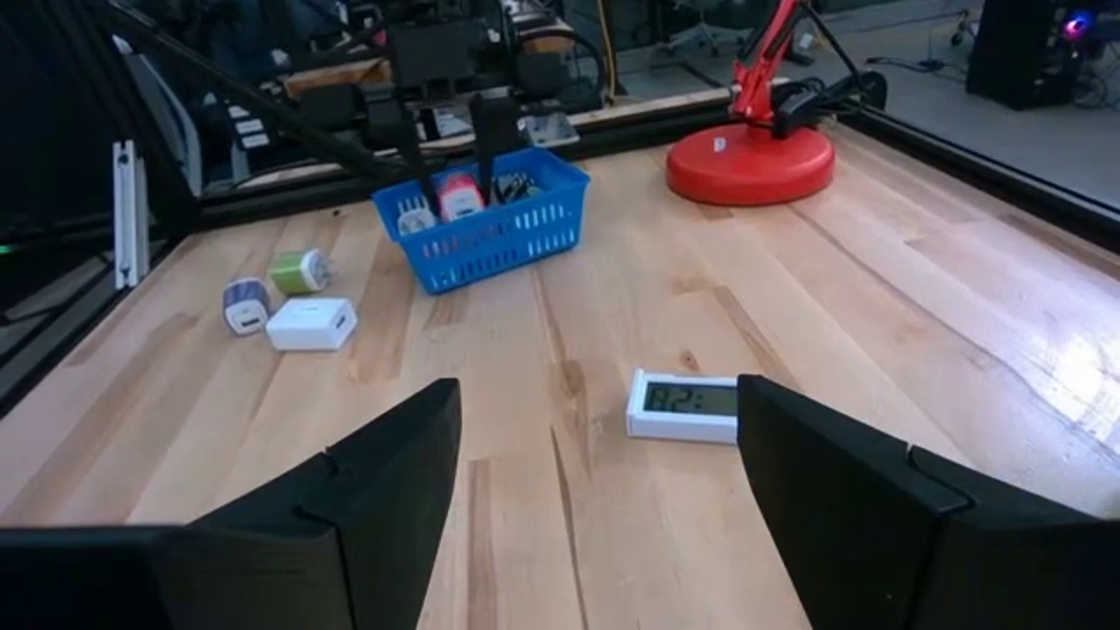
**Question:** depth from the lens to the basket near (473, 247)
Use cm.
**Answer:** 41.4 centimeters

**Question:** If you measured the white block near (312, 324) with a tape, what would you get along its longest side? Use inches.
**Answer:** 2.2 inches

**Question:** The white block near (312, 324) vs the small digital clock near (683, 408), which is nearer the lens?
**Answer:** the small digital clock

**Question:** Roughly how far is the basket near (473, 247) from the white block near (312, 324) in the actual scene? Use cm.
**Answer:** 12.2 centimeters

